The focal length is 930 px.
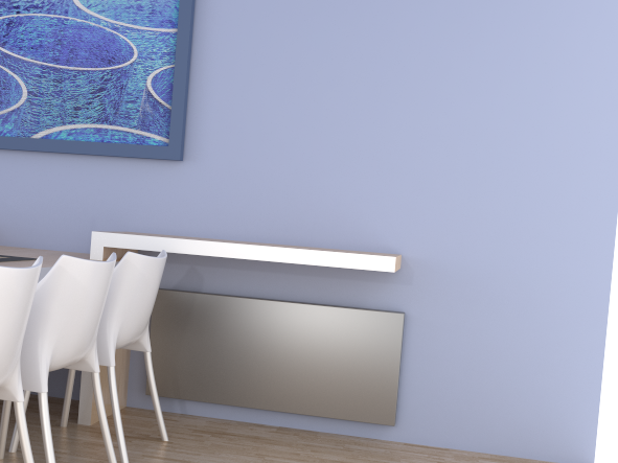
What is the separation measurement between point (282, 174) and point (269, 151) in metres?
0.12

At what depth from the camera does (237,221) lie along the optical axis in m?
4.31

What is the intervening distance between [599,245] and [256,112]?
1.61 m

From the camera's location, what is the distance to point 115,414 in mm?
3339

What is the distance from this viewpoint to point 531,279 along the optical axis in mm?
4118

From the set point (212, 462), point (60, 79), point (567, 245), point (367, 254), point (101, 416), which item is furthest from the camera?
point (60, 79)

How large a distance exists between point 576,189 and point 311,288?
4.02ft

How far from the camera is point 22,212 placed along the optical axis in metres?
4.47

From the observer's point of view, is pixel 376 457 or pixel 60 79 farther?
pixel 60 79

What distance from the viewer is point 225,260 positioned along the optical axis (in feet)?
14.2

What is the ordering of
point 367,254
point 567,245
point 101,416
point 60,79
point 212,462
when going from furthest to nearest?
point 60,79 > point 567,245 > point 367,254 > point 212,462 > point 101,416

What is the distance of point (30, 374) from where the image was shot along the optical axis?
2777mm

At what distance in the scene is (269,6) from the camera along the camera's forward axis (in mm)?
4291

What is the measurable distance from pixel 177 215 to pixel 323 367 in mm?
987

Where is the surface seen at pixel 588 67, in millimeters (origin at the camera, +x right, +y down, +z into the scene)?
(1181, -697, 4088)

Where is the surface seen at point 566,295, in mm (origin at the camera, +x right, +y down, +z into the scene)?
(1100, 276, 4096)

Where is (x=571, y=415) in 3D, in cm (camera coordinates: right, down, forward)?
(112, 79, 409)

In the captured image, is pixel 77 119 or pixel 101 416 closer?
pixel 101 416

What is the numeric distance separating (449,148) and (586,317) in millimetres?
930

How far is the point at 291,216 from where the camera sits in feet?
14.0

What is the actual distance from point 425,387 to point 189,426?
106cm

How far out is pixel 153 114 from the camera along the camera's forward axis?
4300 millimetres
